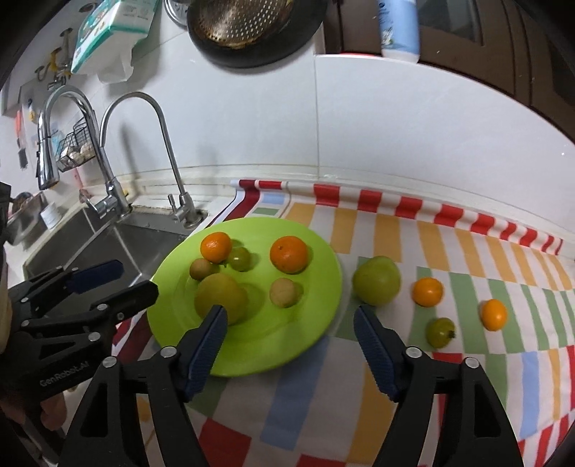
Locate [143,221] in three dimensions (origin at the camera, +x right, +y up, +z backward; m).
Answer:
(-0.337, 0.060, -0.423)

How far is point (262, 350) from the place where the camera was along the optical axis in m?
0.17

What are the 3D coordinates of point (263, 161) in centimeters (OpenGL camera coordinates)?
(-4.7, 15.2, -37.1)

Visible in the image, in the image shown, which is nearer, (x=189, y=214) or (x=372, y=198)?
(x=372, y=198)

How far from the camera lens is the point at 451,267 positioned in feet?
0.78

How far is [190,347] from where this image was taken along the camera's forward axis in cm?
7.7

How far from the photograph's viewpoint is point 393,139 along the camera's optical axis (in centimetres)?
27.5

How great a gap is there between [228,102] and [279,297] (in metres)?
0.33

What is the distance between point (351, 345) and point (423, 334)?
7.6cm

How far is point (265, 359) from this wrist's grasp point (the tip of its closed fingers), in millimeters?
67

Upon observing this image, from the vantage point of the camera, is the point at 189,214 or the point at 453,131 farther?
the point at 189,214

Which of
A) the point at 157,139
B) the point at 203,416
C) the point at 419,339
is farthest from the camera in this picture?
the point at 157,139

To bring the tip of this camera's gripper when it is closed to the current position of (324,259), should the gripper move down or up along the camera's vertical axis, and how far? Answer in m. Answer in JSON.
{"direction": "up", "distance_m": 0.023}

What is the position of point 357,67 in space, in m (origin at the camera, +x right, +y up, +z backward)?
(0.092, 0.248, -0.221)

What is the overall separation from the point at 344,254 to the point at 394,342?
197 mm

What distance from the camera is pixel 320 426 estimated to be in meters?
0.13

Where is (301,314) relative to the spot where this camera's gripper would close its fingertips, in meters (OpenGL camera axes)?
(0.009, -0.025, -0.069)

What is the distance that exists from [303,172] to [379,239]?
0.17m

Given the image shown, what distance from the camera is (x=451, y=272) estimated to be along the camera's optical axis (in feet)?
0.76

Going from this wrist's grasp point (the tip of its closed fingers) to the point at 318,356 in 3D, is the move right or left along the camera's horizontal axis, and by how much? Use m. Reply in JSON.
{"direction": "right", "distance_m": 0.023}

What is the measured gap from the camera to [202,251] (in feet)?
0.83

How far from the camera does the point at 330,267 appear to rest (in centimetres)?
23.3

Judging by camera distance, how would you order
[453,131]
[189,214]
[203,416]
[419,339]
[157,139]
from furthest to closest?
[157,139]
[189,214]
[453,131]
[419,339]
[203,416]

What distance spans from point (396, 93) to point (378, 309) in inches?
11.20

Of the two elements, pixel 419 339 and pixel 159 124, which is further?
pixel 159 124

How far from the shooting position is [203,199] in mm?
422

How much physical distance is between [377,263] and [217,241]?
0.579 ft
